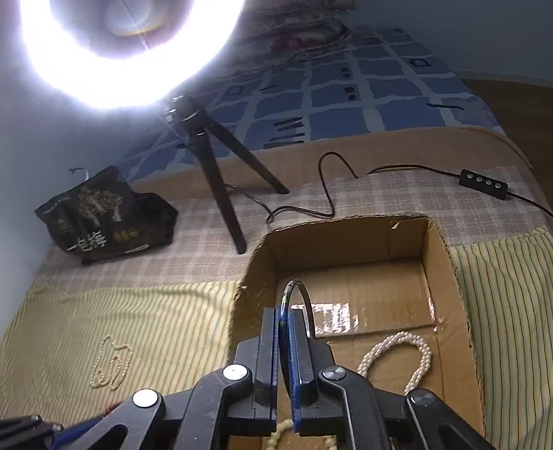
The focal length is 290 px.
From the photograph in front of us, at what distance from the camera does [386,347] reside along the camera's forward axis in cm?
21.9

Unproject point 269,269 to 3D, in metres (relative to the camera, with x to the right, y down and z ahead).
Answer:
(-0.007, 0.044, 0.287)

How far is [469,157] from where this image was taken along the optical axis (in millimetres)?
352

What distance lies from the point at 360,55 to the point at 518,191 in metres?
0.762

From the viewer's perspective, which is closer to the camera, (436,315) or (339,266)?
(436,315)

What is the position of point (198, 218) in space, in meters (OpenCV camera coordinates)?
(-0.121, -0.011, 0.437)

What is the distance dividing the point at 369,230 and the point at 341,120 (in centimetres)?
35.2

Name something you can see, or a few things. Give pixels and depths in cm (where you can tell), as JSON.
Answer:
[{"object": "bangle", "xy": [308, 303]}, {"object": "lit ring light", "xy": [135, 9]}, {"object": "box", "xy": [459, 289], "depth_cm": 18.0}, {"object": "pearl necklace", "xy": [408, 350]}]

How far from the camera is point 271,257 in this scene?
28.9 centimetres

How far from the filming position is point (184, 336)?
0.298m

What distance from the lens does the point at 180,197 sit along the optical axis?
0.494 metres

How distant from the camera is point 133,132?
2.907 ft

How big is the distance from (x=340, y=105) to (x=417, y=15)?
3.500 ft

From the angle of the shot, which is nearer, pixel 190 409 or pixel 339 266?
pixel 190 409

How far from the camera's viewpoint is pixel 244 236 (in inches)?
14.67

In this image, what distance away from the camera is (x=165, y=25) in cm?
20.8

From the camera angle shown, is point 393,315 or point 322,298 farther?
point 322,298

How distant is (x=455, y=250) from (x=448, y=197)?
0.086 m
